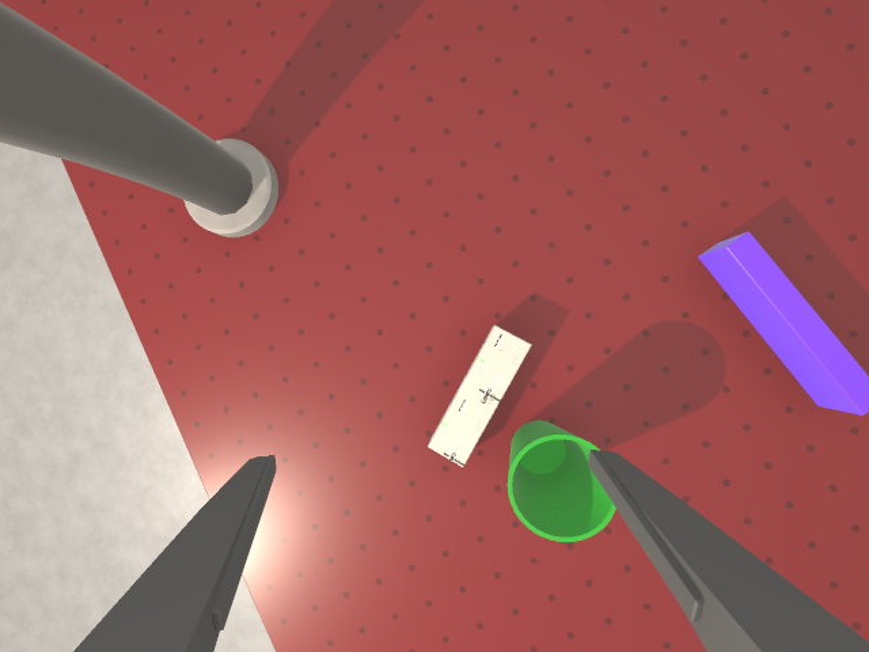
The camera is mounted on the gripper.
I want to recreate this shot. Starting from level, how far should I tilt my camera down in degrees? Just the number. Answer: 85
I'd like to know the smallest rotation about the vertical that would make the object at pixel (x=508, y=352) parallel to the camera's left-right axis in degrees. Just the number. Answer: 62
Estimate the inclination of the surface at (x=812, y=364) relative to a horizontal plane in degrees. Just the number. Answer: 89
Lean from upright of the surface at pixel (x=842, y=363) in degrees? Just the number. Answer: 90
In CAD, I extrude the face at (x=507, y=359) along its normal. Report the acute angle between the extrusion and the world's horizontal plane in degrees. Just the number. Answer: 90
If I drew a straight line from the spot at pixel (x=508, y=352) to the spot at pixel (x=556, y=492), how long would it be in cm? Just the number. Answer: 11
